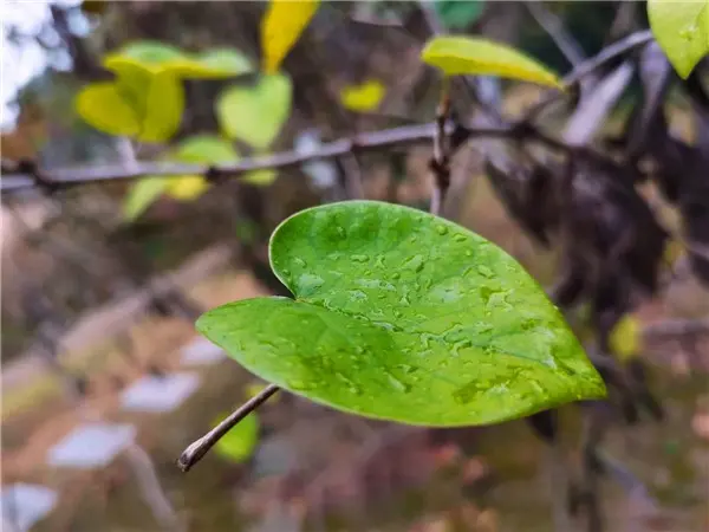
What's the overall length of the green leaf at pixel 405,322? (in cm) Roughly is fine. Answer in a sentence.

End to end, the green leaf at pixel 405,322 spans about 8 centimeters.

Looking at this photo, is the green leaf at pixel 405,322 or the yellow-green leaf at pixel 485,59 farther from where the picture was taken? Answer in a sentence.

Between the yellow-green leaf at pixel 485,59 and the green leaf at pixel 405,322, the one that lies farther from the camera is the yellow-green leaf.

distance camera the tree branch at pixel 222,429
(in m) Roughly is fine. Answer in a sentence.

In this image, the depth of the tree branch at pixel 222,429 is roughly 0.19 meters.

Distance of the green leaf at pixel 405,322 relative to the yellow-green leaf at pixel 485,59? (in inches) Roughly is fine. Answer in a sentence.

The estimated distance from the green leaf at pixel 405,322 to the yellow-green leaf at pixel 485,59 is 3 inches.

